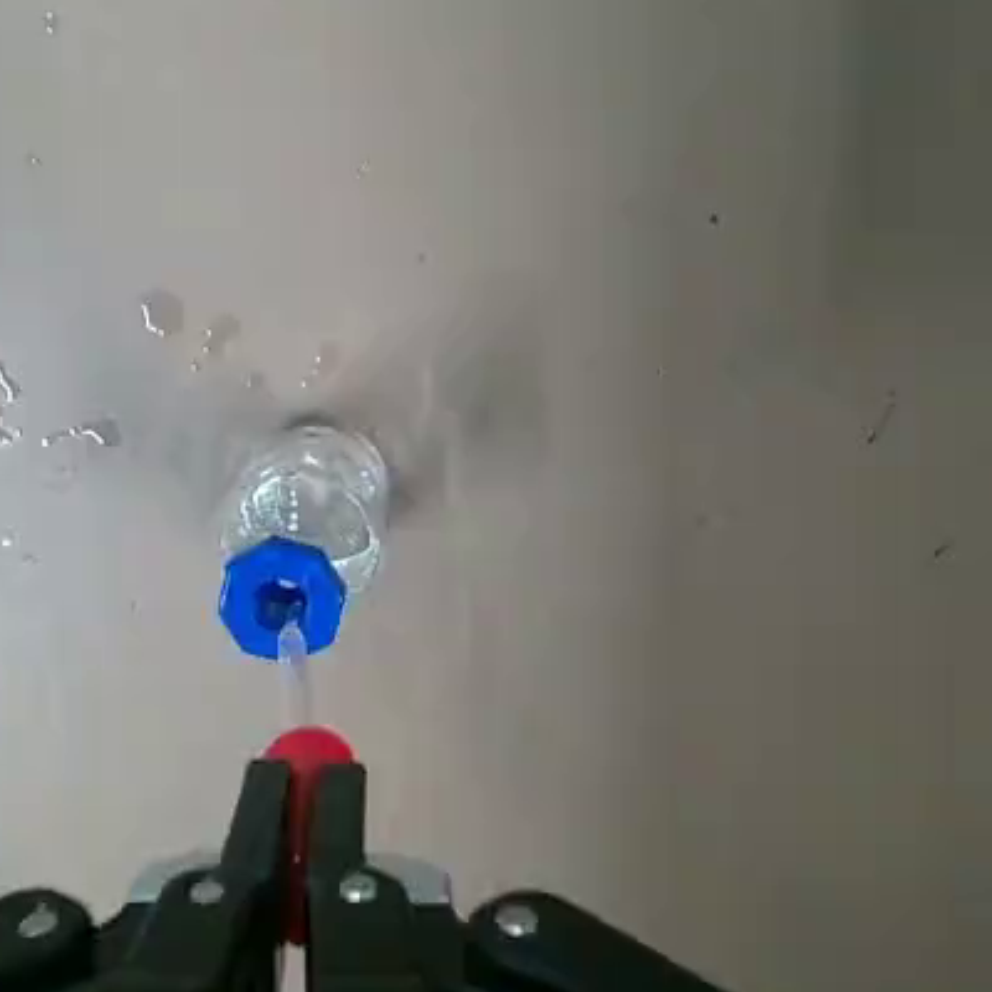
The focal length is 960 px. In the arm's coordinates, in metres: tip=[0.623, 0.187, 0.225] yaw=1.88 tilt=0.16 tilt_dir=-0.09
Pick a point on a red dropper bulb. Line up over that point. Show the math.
Red dropper bulb: pixel (301, 747)
Spot straight below the gripper: (369, 510)
Gap right in the image ≈ -0.002 m
Gap up in the image ≈ 0.009 m (as if seen from straight overhead; perspective puts the point's pixel below the landing spot)
Image right, in the arm's axes = (cos(yaw), sin(yaw)) = (cos(1.88), sin(1.88)) = (-0.304, 0.953)
Image up, in the arm's axes = (-sin(yaw), cos(yaw)) = (-0.953, -0.304)
Move = gap right × image right + gap up × image up = -0.002 × (-0.304, 0.953) + 0.009 × (-0.953, -0.304) = (-0.008, -0.005) m
Goal = tip + move = (0.623, 0.187) + (-0.008, -0.005) = (0.615, 0.182) m
Length of the move = √((-0.008)² + (-0.005)²) = 0.009 m
Already lined up (within 0.02 m)? 0.009 < 0.02, so yes
